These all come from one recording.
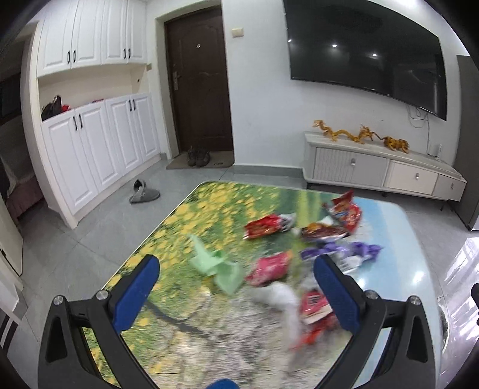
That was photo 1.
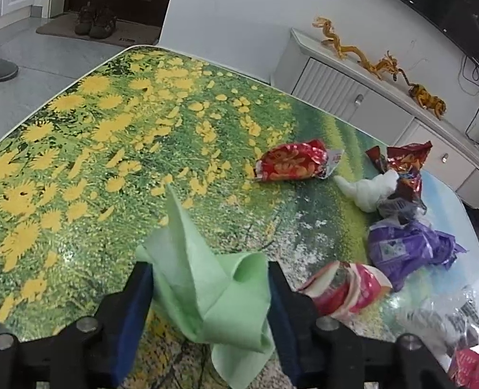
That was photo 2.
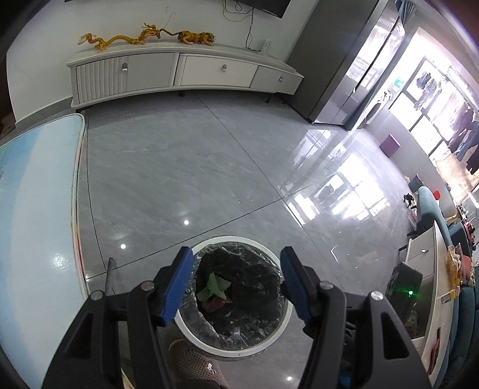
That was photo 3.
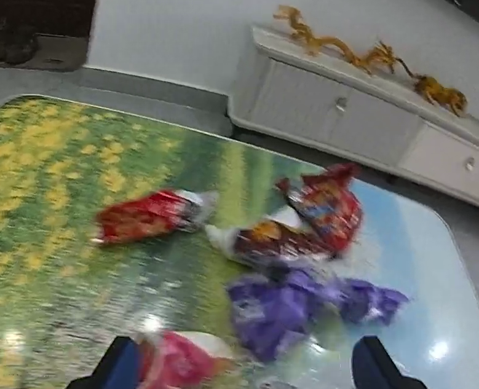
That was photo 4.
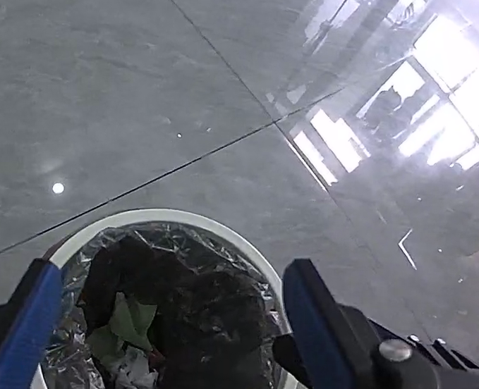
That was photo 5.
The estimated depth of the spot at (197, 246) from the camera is 0.40 m.
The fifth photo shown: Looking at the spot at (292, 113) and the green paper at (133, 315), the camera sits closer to the green paper at (133, 315).
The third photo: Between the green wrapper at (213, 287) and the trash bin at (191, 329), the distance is 0.19 m.
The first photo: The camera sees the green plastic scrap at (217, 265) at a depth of 0.23 m.
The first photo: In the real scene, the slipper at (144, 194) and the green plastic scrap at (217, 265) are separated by 1.35 m, point to point.
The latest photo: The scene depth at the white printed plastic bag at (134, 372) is 0.45 m.
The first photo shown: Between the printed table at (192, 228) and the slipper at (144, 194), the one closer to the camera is the printed table.
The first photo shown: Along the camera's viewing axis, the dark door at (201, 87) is 1.88 m out.
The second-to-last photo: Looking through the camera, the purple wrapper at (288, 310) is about 0.21 m away.
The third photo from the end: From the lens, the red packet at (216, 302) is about 0.44 m away.
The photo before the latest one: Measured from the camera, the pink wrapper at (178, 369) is 0.19 m away.
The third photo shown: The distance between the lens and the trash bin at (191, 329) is 0.26 m.
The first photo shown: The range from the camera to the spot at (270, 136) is 1.42 m.
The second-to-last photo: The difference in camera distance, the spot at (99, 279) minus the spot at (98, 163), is -0.10 m.
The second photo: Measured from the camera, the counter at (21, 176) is 0.15 m away.
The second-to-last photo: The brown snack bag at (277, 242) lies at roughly 0.24 m from the camera.
